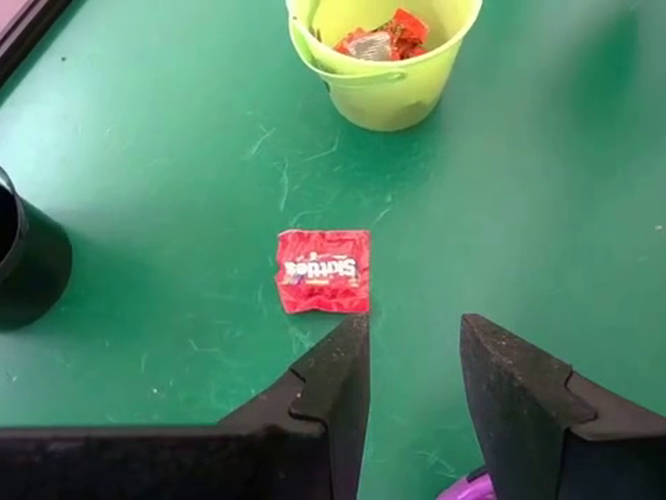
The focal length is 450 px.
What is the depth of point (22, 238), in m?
0.32
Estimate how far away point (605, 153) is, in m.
0.41
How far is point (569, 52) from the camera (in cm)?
44.4
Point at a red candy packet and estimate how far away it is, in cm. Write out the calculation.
Position in the image: (321, 256)
Endpoints: (279, 271), (368, 273)
Size in the image = √((368 − 279)² + (273 − 271)²) = 89 px
Actual size ≈ 7.5 cm
Depth = focal length × actual size / size in the image = 450 × 7.5 / 89 = 37.9 cm
